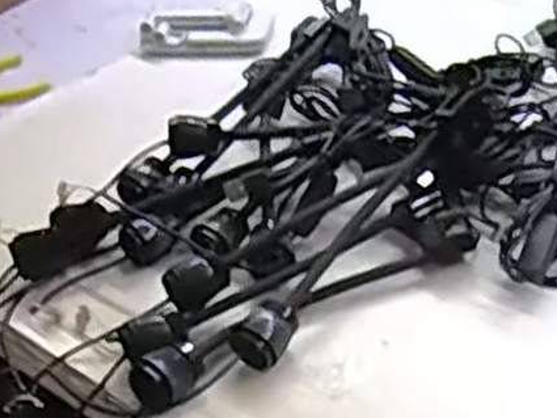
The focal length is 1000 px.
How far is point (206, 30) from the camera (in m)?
0.831
